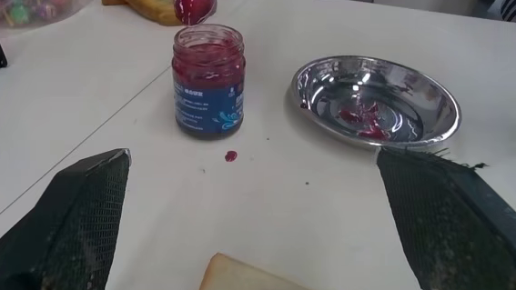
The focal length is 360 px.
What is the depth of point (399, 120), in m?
0.32
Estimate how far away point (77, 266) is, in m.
0.07
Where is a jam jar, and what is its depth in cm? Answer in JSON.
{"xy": [207, 61], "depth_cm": 25.9}
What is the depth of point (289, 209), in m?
0.24
